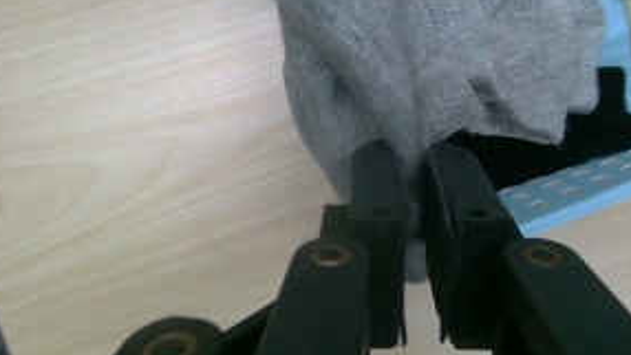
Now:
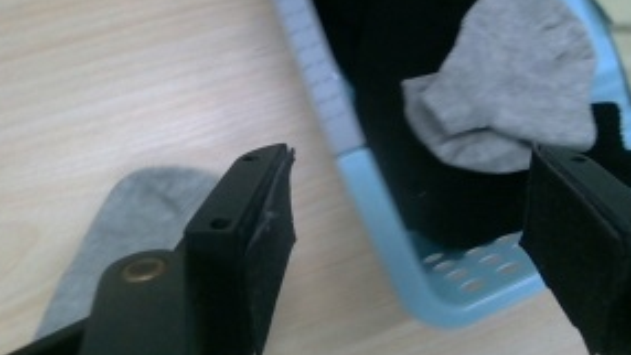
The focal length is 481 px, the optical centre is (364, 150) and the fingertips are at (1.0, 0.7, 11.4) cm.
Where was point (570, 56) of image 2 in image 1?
[581, 23]
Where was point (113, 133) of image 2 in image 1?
[161, 84]
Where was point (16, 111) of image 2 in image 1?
[75, 63]
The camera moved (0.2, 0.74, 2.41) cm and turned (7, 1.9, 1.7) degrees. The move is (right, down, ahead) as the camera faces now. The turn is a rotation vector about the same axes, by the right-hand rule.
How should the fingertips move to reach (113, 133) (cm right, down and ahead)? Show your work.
In image 1: (161, 84)
Lens distortion: small
Without the rotation = (161, 84) rotated by (-7, -1.9, -1.7) degrees = (143, 149)
Shift in x = 143 − 113 = 30 px
Pixels from centre = 143 − 364 = -221 px
Depth = (focal length × move right − pixels from centre × move ahead) / shift = (481 × 0.2 − (-221) × 2.41) / 30 = (96.2 − (-532.61)) / 30 = 628.81 / 30 = 21.0 cm
Right of the camera = (x − centre x) × depth / focal length = (113 − 364) × 21.0 / 481 = -11.0 cm
Down from the camera = (y − centre y) × depth / focal length = (133 − 150) × 21.0 / 481 = -0.7 cm
Offset = (right, down, depth) − fingertips = (-11.0, -0.7, 21.0) − (1.0, 0.7, 11.4) = (-12.0, -1.4, 9.6) cm
Would closing now pinch that exact spot? no
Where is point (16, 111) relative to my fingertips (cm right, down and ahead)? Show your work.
In image 1: (75, 63)
Lens distortion: small
Without the rotation = (75, 63) rotated by (-7, -1.9, -1.7) degrees = (55, 130)
Shift in x = 55 − 16 = 39 px
Pixels from centre = 55 − 364 = -309 px
Depth = (focal length × move right − pixels from centre × move ahead) / shift = (481 × 0.2 − (-309) × 2.41) / 39 = (96.2 − (-744.69)) / 39 = 840.89 / 39 = 21.6 cm
Right of the camera ≈ -15.8 cm
Down from the camera ≈ -1.8 cm
Offset = (right, down, depth) − fingertips = (-15.8, -1.8, 21.6) − (1.0, 0.7, 11.4) = (-16.8, -2.5, 10.2) cm
Would closing now pinch that exact spot? no
